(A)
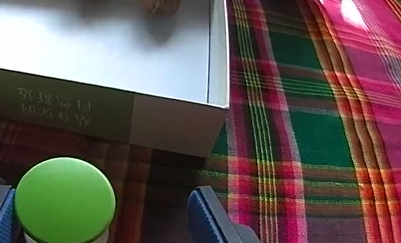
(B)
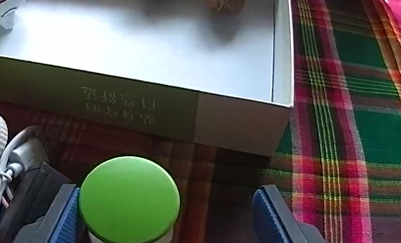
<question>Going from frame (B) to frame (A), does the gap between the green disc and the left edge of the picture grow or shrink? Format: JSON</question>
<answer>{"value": "shrink"}</answer>
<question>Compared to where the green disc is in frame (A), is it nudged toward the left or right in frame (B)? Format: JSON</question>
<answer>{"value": "right"}</answer>
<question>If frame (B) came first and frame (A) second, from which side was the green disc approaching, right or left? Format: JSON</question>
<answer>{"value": "right"}</answer>
